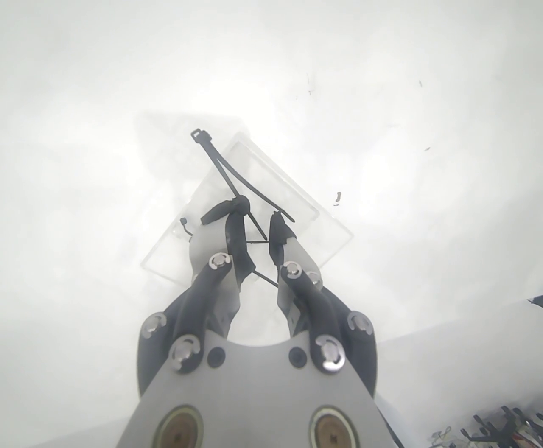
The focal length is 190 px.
The surface at [366, 262] and the surface at [135, 278]: distance? I need it in inches.
The direct distance between the surface at [366, 262] and the surface at [135, 278] works out to 8.4 inches.

Does the surface at [193, 325] sit beyond the 2 inches mark from the camera?
Yes

Tell me if the surface at [104, 9] is farther away than the surface at [366, 262].
No

